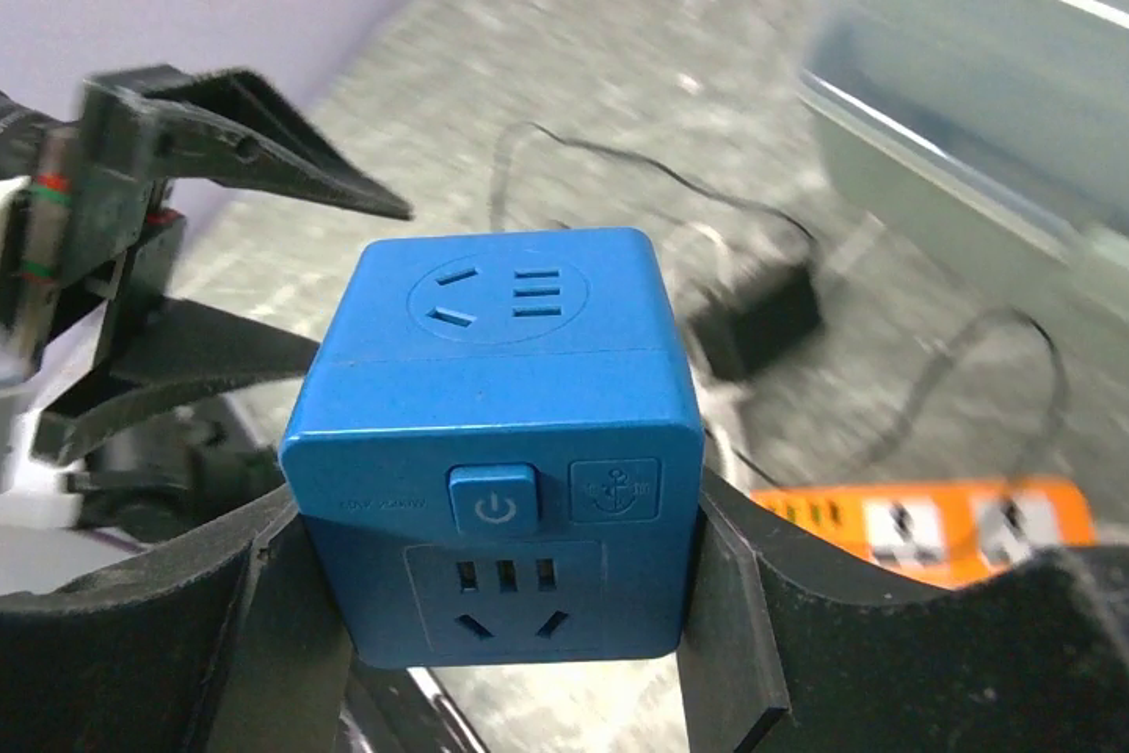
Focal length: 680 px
### Does the dark blue cube plug adapter at (493, 451) come in narrower than 0.1m?
(A) Yes (B) No
A

### the move from the dark blue cube plug adapter at (493, 451) to the orange power strip at (935, 532) in camera left/right, up/down, forward/back?
(A) 0.204m to the right, 0.070m up, 0.247m forward (B) 0.204m to the left, 0.070m up, 0.247m forward (C) 0.204m to the right, 0.070m down, 0.247m forward (D) 0.204m to the left, 0.070m down, 0.247m forward
C

### What depth direction, closer to the camera or farther from it, takes the dark blue cube plug adapter at (493, 451) to the black adapter at (755, 317)?
(A) closer (B) farther
B

### Ignoring horizontal offset, is the black adapter at (755, 317) down or up from the dark blue cube plug adapter at (493, 451) in the frame?
(A) down (B) up
B

### Which horizontal direction in the frame leads the orange power strip to the black adapter at (755, 317)?
(A) right (B) left
B

